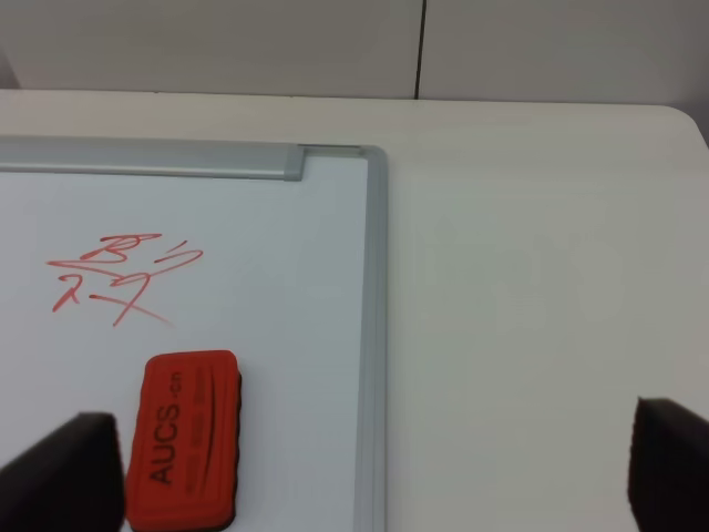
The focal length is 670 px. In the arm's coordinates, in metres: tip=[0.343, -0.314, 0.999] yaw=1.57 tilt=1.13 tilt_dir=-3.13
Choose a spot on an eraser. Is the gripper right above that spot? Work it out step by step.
Eraser: pixel (182, 438)
Where the gripper would land: below the image
Offset right in the image: about -0.096 m
Offset up in the image: about 0.129 m
Image right, in the arm's axes = (cos(yaw), sin(yaw)) = (cos(1.57), sin(1.57)) = (0.001, 1.000)
Image up, in the arm's axes = (-sin(yaw), cos(yaw)) = (-1.000, 0.001)
Move = offset right * image right + offset up * image up = -0.096 * (0.001, 1.000) + 0.129 * (-1.000, 0.001) = (-0.129, -0.096) m
Goal = tip + move = (0.343, -0.314) + (-0.129, -0.096) = (0.214, -0.410) m
Length of the move = sqrt((-0.129)^2 + (-0.096)^2) = 0.161 m
Lined up (within 0.02 m)? 0.161 >= 0.02, so no
